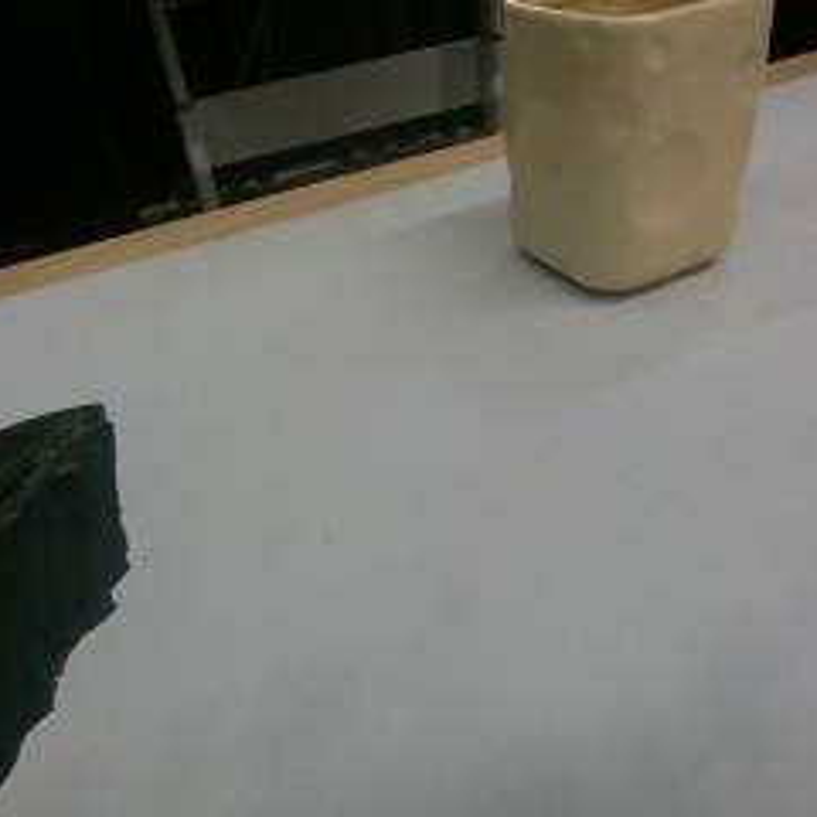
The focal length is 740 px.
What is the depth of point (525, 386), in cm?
27.8
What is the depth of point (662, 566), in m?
0.205
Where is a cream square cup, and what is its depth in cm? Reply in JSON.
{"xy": [634, 73], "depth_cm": 25.8}
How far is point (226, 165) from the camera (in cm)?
171.1
